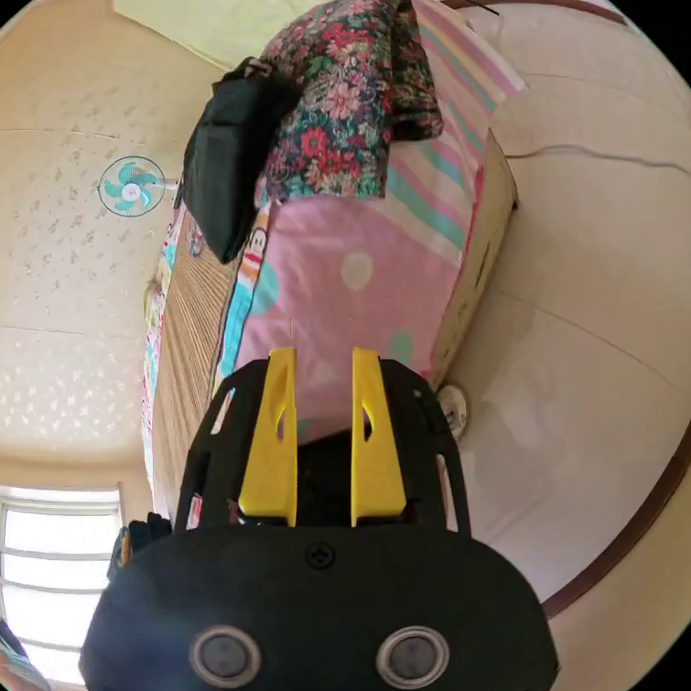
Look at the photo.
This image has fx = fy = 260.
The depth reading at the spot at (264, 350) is 29.5 cm.
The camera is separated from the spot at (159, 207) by 126.2 cm.
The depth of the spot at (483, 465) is 72.6 cm.
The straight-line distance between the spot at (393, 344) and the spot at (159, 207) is 177.1 cm.
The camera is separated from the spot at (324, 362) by 33.8 cm.
